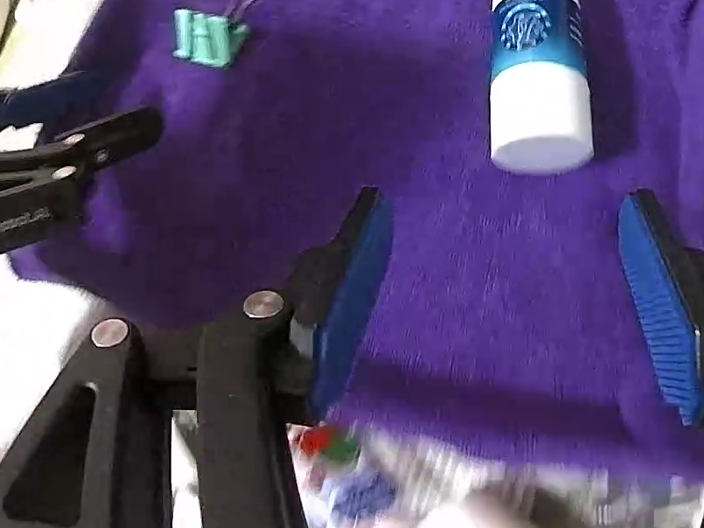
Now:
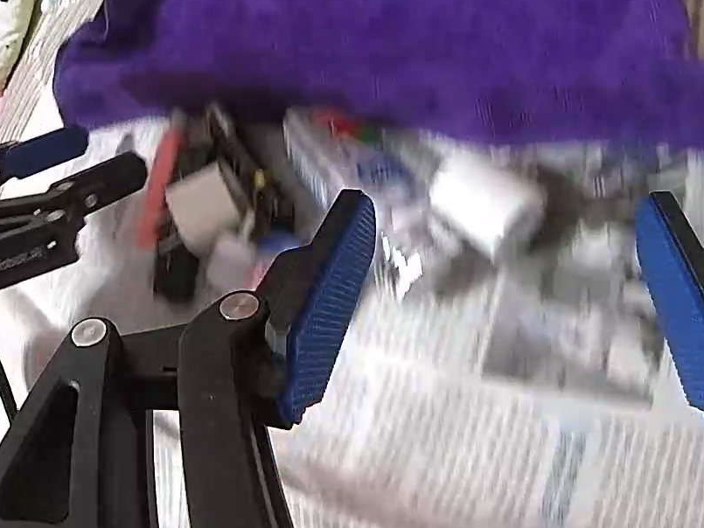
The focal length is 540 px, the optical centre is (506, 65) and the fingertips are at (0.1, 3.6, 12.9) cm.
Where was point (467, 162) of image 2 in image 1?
[456, 492]
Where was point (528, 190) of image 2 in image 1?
out of view
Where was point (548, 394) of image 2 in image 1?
out of view
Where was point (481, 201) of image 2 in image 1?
out of view
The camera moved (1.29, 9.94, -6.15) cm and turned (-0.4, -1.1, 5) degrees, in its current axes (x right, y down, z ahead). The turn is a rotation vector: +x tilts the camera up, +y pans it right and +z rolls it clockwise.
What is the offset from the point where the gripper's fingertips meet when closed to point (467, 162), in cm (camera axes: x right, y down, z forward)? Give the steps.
Same point in image 1: (456, 492)
Lens distortion: too large to triangulate
Depth by eye ≈ 18.1 cm
Right of the camera = (x − centre x) × depth ÷ focal length = (467 − 506) × 18.1 ÷ 540 = -1.3 cm
Down from the camera = (y − centre y) × depth ÷ focal length = (162 − 65) × 18.1 ÷ 540 = 3.3 cm
Offset = (right, down, depth) − fingertips = (-1.3, 3.3, 18.1) − (0.1, 3.6, 12.9) = (-1.4, -0.3, 5.2) cm
Between the fingers? no
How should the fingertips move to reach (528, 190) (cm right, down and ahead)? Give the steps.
Same point in image 1: out of view, so can't triangulate
Depth by eye ≈ 17.7 cm
Right of the camera = (x − centre x) × depth ÷ focal length = (528 − 506) × 17.7 ÷ 540 = 0.7 cm
Down from the camera = (y − centre y) × depth ÷ focal length = (190 − 65) × 17.7 ÷ 540 = 4.1 cm
Offset = (right, down, depth) − fingertips = (0.7, 4.1, 17.7) − (0.1, 3.6, 12.9) = (0.6, 0.5, 4.8) cm
Between the fingers? no
